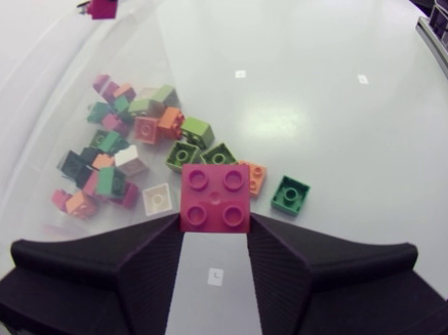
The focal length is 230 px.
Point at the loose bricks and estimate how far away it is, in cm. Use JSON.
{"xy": [290, 195], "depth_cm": 22.9}
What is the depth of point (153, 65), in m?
0.241
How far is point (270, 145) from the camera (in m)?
0.276
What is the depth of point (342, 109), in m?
0.277
